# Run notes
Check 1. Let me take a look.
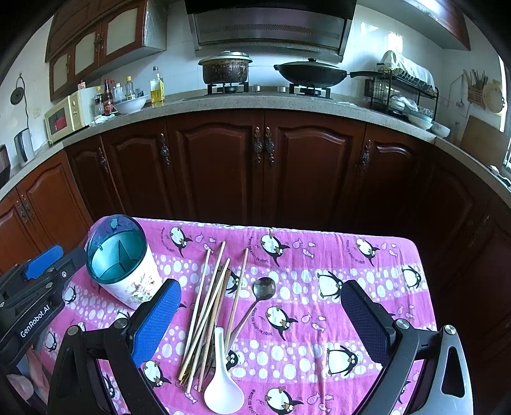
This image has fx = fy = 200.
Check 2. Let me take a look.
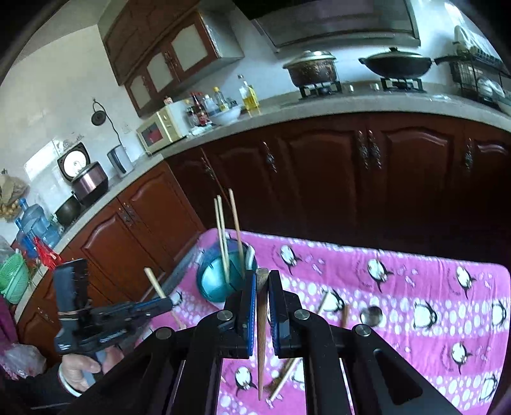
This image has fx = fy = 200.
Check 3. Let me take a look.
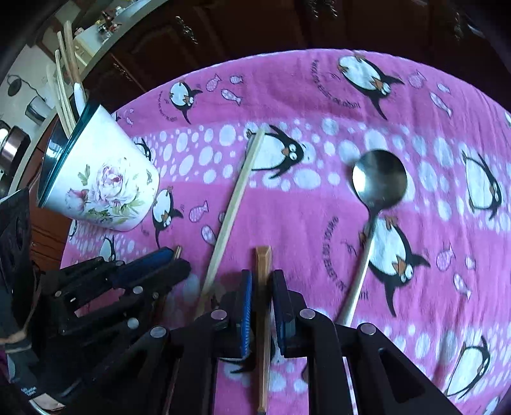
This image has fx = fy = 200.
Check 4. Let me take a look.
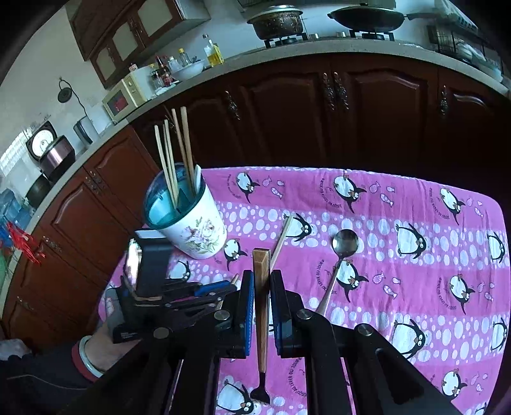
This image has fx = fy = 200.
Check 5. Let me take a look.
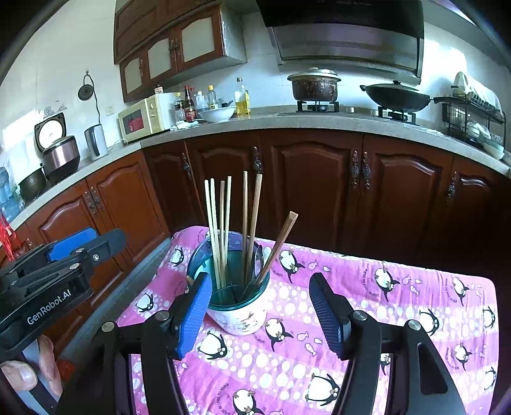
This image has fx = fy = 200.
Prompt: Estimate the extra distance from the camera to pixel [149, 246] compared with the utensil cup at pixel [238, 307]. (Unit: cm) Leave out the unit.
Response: 100.4

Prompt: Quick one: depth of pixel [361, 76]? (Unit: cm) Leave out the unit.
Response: 77.9

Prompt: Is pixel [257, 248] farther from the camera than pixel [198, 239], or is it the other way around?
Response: pixel [198, 239]

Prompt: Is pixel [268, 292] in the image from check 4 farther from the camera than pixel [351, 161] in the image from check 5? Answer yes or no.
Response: No.

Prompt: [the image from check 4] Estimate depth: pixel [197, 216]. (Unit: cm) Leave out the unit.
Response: 27.8

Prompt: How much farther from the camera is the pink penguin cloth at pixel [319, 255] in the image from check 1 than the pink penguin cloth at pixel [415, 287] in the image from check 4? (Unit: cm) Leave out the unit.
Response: 16.5

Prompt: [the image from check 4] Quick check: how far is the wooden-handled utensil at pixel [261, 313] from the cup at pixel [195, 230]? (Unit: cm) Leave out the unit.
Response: 20.2

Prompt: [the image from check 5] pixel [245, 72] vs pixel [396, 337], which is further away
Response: pixel [245, 72]

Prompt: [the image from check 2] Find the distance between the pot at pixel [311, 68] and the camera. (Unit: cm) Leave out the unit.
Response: 59.6

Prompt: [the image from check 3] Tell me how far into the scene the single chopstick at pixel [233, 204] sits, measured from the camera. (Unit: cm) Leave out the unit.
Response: 14.5

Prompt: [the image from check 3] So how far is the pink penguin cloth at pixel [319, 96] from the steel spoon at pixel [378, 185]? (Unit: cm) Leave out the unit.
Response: 8.6

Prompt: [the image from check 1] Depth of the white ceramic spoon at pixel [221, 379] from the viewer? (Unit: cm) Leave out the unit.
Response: 21.7

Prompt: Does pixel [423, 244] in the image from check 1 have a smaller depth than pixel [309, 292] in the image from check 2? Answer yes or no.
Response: No.

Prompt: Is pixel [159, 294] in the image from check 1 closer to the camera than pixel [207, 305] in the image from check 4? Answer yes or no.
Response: Yes.

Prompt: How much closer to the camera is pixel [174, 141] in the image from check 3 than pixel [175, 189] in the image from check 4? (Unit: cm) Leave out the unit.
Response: 12.5

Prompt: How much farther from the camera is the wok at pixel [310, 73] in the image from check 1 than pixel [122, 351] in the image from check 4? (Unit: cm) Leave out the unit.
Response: 52.6

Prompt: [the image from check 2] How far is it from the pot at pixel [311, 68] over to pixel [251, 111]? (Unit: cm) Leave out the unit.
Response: 47.8

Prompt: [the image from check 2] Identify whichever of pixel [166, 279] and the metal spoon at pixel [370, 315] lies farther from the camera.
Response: pixel [166, 279]

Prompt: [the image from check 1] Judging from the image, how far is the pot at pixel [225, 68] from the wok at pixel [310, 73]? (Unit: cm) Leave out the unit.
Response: 36.9

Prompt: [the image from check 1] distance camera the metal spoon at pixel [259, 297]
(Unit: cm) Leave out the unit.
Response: 33.2

